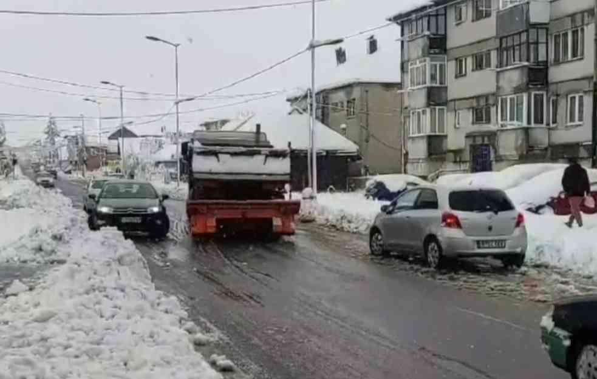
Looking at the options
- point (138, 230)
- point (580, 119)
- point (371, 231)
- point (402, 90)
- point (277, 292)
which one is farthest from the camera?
point (402, 90)

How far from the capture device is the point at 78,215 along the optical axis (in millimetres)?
27844

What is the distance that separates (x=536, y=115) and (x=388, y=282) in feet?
92.5

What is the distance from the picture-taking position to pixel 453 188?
1516 centimetres

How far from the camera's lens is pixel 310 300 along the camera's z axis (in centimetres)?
1138

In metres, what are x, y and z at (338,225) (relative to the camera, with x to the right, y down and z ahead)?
(1.24, 1.11, 25.77)

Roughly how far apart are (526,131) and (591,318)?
3401 cm

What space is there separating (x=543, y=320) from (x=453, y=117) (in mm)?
41157

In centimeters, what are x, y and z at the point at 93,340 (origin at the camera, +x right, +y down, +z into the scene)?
(-183, 135, 745)

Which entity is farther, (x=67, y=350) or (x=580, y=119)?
(x=580, y=119)

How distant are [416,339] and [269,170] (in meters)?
12.8

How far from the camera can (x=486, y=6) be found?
143 ft

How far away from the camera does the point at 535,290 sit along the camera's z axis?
12.2 meters

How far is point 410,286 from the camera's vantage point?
1270 centimetres

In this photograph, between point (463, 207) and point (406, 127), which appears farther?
point (406, 127)

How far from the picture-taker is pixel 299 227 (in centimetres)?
2578

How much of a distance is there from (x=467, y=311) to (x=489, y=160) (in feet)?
108

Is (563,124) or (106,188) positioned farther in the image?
(563,124)

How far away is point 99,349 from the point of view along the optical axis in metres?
7.05

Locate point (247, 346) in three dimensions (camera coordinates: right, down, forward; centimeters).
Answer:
(-52, 159, 843)

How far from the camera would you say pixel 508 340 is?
8688 mm

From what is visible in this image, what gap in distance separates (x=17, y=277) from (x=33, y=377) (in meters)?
7.23

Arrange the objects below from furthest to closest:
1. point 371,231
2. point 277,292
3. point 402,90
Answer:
point 402,90, point 371,231, point 277,292
